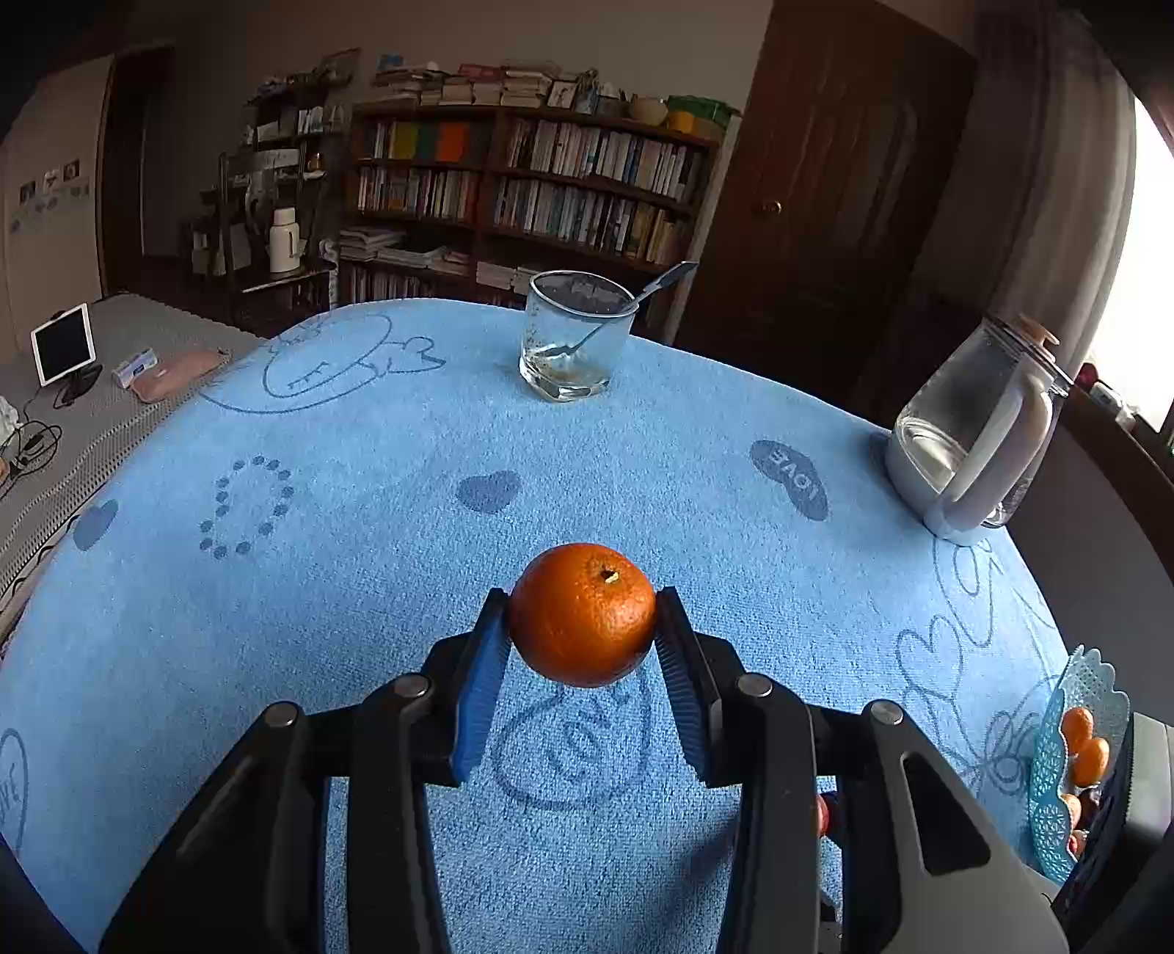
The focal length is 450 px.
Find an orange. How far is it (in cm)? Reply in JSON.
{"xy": [580, 610], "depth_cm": 10.2}
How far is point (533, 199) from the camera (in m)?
1.51
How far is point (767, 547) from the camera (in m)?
0.24
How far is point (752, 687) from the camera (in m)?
0.07
